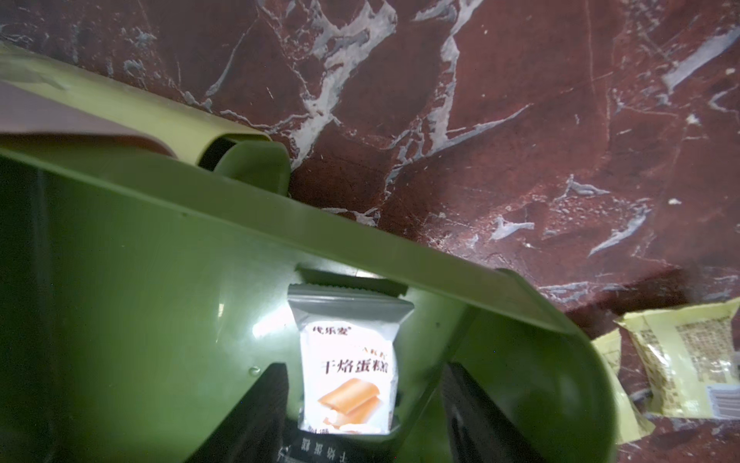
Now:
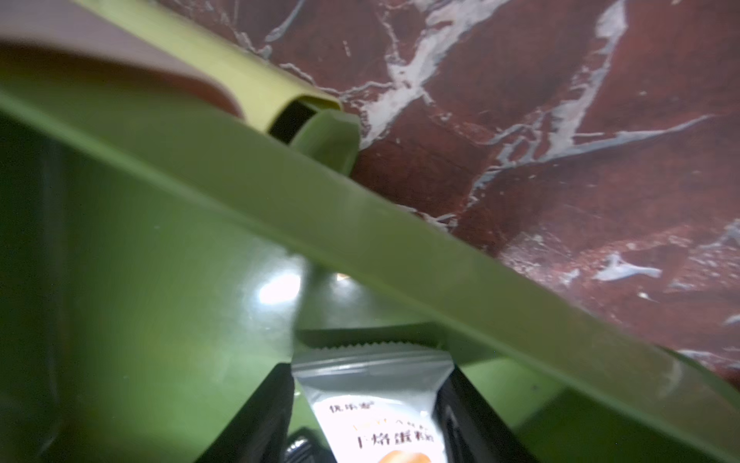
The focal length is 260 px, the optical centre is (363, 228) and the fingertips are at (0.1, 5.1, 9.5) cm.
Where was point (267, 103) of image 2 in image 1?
[195, 143]
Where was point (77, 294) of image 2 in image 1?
[64, 316]
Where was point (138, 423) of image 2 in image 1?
[126, 432]
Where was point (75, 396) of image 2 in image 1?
[68, 417]
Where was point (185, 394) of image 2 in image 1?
[173, 387]
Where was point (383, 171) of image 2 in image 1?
[316, 183]
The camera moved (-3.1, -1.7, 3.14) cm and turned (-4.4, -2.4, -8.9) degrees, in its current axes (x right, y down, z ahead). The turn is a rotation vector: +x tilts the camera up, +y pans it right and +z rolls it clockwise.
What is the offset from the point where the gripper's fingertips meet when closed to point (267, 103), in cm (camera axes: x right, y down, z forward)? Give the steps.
Match in image 1: (195, 143)
Lens distortion: small
With the camera's turn undone = (195, 143) rotated by (4.4, 2.4, 8.9) degrees = (222, 98)
Parallax in x = 222 - 267 = -45 px
Pixels from centre = 222 - 363 = -141 px
Depth = (focal length · move right - pixels from centre · move ahead) / parallax = (260 · (-3.1) - (-141) · 3.14) / (-45) = (-806 - (-442.74)) / (-45) = -363.26 / (-45) = 8.1 cm
Right of the camera ≈ -3.0 cm
Down from the camera ≈ -3.6 cm
Offset = (right, down, depth) - fingertips = (-3.0, -3.6, 8.1) - (0.1, 5.1, 9.5) = (-3.1, -8.7, -1.4) cm
Would the fingertips close on that exact spot? no
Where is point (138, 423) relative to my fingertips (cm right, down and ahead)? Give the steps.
Match in image 1: (126, 432)
Lens distortion: small
With the camera's turn undone = (126, 432) rotated by (4.4, 2.4, 8.9) degrees = (131, 361)
Parallax in y = 361 - 423 = -62 px
Pixels from centre = 361 - 228 = 133 px
Depth = (focal length · move down - pixels from centre · move ahead) / parallax = (260 · (-1.7) - 133 · 3.14) / (-62) = (-442 - 417.62) / (-62) = -859.62 / (-62) = 13.9 cm
Right of the camera ≈ -12.1 cm
Down from the camera ≈ 9.8 cm
Offset = (right, down, depth) - fingertips = (-12.1, 9.8, 13.9) - (0.1, 5.1, 9.5) = (-12.2, 4.7, 4.4) cm
Would the fingertips close on that exact spot? no
